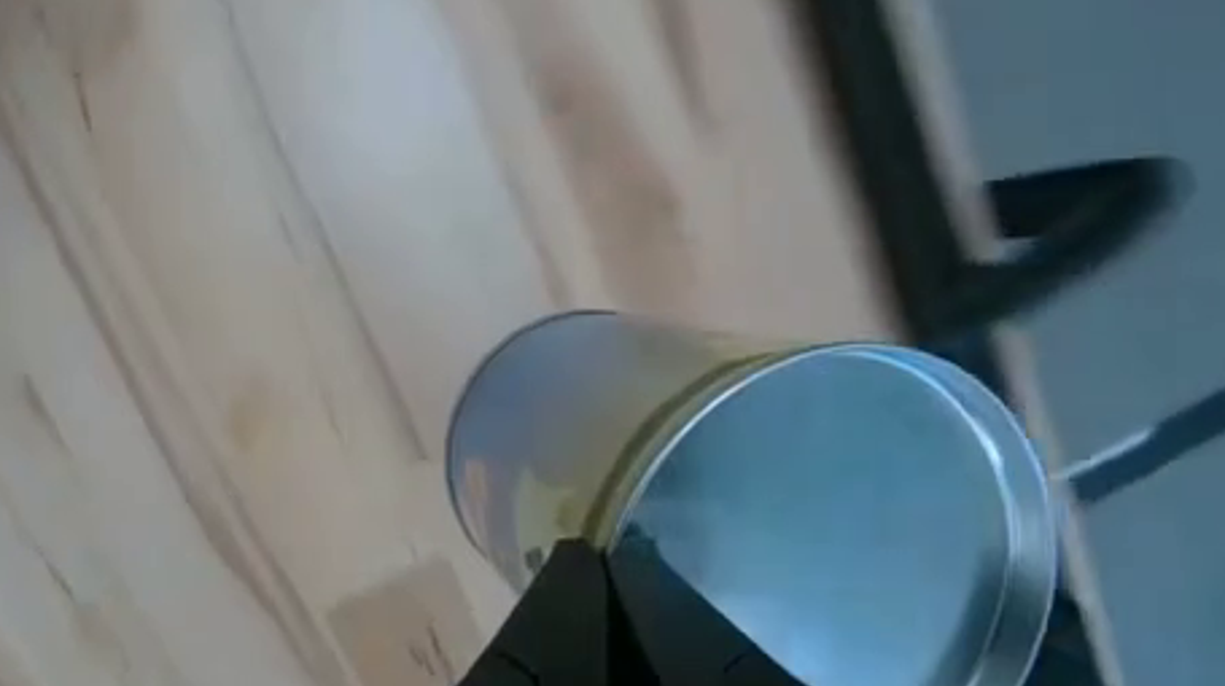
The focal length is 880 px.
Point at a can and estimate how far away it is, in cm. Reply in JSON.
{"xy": [825, 469], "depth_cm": 12.5}
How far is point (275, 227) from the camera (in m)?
0.262
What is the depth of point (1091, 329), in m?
1.364
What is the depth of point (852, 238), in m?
0.302
